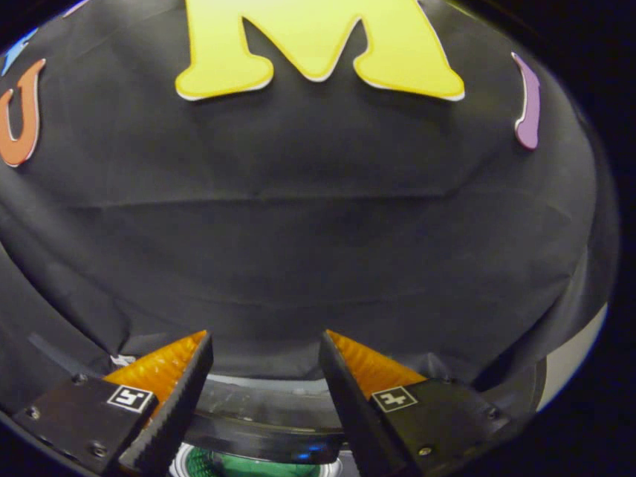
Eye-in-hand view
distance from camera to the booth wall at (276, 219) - 0.347 m
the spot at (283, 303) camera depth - 0.469 m
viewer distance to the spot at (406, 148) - 0.288 m
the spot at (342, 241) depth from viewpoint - 0.381 m
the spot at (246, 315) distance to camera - 0.477 m
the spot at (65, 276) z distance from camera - 0.440 m
